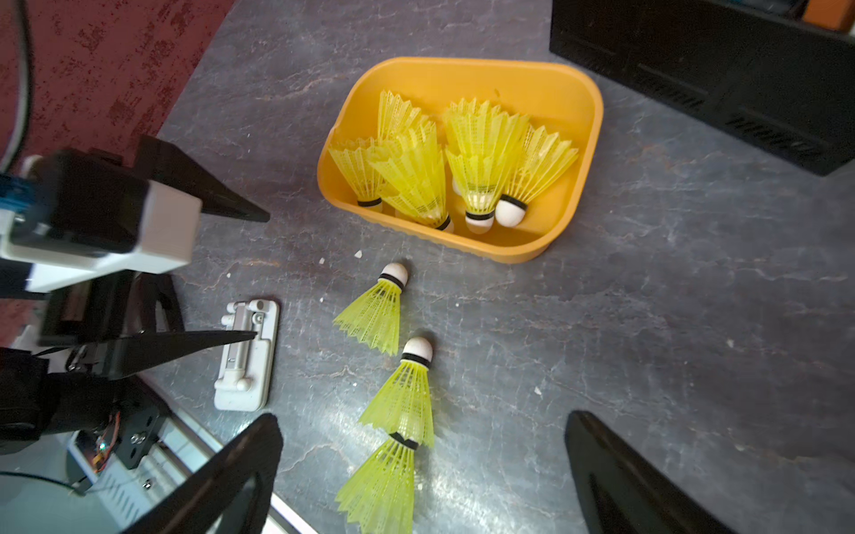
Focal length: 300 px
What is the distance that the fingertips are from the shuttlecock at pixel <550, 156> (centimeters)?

22.8

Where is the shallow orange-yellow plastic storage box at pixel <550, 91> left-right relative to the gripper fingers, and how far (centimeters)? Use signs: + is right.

11.2

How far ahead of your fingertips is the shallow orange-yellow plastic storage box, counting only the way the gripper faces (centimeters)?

24.1

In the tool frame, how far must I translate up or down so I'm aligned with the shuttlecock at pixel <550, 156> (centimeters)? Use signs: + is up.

4.9

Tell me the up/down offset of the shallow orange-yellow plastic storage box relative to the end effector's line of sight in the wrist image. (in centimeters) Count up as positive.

9.5

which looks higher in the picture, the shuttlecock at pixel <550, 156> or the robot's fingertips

the shuttlecock at pixel <550, 156>

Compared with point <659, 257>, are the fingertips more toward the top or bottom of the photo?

bottom

